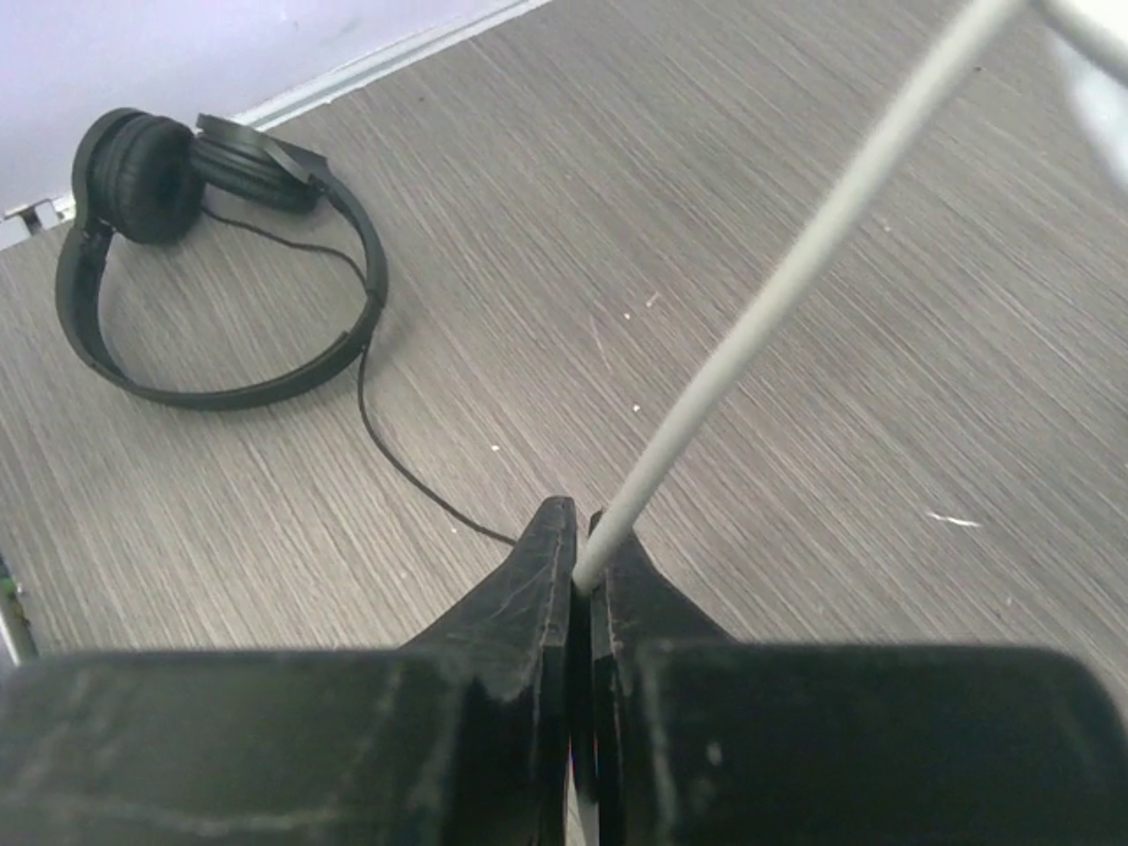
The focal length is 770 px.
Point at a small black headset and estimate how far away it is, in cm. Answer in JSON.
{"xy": [147, 166], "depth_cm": 38.3}
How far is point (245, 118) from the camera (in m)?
0.491
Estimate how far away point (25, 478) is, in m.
0.369
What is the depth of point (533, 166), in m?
0.458
